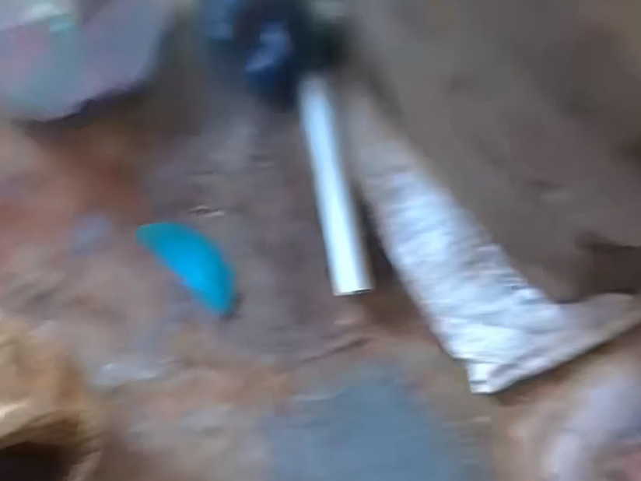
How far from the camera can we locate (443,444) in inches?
19.42

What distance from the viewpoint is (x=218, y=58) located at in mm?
589

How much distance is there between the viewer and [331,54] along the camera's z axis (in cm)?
58.7

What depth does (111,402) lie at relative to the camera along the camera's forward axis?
481 millimetres

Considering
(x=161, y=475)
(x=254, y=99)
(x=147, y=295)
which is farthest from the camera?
(x=254, y=99)

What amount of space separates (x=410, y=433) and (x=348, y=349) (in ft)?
0.299

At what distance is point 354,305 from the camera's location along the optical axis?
0.531 m

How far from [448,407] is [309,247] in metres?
0.198

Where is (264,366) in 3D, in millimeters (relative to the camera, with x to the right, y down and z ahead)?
(-51, 116, 516)

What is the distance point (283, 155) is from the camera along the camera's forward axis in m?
0.582

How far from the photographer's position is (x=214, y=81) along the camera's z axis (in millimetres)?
588

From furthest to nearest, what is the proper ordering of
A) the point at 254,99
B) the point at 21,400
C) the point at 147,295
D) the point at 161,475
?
the point at 254,99 → the point at 147,295 → the point at 161,475 → the point at 21,400

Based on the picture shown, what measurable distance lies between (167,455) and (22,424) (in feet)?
0.471

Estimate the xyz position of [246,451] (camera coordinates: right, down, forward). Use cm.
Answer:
(-6.4, 18.5, 49.0)

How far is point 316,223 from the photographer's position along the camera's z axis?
0.560m

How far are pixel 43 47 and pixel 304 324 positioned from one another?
0.406m

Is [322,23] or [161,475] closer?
[161,475]

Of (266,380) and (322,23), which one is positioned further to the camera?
(322,23)

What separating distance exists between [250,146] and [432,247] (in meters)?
0.214

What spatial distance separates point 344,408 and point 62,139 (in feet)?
1.282

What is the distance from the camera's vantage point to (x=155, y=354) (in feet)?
1.672

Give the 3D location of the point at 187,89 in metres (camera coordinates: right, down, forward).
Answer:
(-0.139, -0.158, 0.588)

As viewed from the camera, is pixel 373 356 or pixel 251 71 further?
pixel 251 71
